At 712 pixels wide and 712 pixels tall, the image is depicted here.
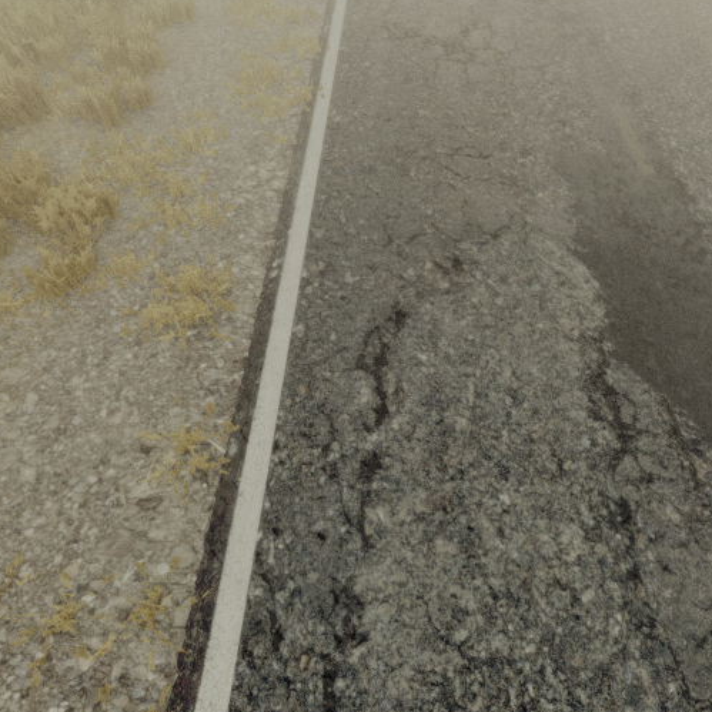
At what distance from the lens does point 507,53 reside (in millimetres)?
6514

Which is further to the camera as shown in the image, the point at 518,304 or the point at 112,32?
the point at 112,32

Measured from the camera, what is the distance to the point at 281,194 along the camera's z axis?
15.8 feet

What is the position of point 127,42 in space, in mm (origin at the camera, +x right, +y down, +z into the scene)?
(-2814, -3878, 6038)

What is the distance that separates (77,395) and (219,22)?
257 inches

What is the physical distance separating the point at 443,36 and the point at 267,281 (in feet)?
17.2

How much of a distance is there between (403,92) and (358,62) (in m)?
0.97

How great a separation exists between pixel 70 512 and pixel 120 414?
28.2 inches

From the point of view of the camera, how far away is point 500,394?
3.26 meters

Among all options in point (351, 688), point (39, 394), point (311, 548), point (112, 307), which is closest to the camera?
point (351, 688)

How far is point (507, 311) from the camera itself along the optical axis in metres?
3.73

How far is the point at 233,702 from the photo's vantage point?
2242 mm

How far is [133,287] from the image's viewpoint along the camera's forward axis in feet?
13.4

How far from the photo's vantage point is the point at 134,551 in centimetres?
279

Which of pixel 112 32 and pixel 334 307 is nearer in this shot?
pixel 334 307

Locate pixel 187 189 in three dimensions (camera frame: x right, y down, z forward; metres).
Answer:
(-1.68, -1.67, 4.78)

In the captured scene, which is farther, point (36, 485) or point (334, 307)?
point (334, 307)

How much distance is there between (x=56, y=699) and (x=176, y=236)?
3.60 m

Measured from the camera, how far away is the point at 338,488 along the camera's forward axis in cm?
287

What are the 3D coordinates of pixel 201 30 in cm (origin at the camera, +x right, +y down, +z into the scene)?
(-222, -472, 705)

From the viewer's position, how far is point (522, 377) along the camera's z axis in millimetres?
3347

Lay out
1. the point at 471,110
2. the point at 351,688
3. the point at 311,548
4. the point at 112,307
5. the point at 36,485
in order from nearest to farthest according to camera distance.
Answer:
the point at 351,688 → the point at 311,548 → the point at 36,485 → the point at 112,307 → the point at 471,110

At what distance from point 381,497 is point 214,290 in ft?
7.37
